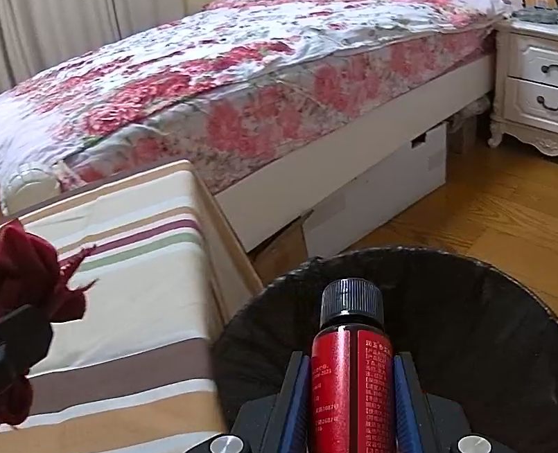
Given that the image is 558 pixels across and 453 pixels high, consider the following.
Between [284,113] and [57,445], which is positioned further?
[284,113]

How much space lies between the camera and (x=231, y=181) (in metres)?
0.85

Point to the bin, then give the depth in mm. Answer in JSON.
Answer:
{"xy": [498, 326], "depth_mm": 311}

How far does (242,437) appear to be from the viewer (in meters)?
0.08

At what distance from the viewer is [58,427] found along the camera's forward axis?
0.20 m

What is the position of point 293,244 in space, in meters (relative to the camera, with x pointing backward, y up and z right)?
(-1.095, -0.047, 0.037)

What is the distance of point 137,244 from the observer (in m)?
0.32

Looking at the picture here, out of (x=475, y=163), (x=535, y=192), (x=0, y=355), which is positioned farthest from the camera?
(x=475, y=163)

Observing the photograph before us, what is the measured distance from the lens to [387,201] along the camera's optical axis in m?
1.31

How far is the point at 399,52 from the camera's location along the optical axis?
3.487ft

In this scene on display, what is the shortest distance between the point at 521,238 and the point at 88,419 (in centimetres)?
127.6

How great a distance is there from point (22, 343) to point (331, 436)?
0.09 metres

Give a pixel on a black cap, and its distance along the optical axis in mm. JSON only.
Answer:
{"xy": [353, 301], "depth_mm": 123}

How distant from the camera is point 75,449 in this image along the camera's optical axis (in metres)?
0.18

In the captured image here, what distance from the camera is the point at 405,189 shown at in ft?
4.40

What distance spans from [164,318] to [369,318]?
6.43 inches

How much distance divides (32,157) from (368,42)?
0.80 m

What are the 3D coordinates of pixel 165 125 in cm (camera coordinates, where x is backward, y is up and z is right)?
(-70.9, 17.4, -19.9)

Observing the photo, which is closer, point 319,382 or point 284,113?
point 319,382
